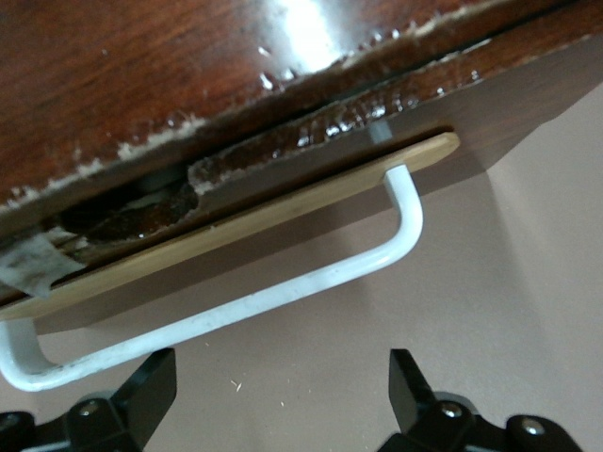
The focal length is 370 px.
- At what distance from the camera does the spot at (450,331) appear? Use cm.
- 26.1 centimetres
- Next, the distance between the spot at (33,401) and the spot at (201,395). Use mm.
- 144 millimetres
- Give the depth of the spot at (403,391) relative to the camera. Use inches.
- 5.0 inches
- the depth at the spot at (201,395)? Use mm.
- 278 millimetres
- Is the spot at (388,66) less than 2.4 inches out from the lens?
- no
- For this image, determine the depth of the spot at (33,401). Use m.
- 0.296 metres
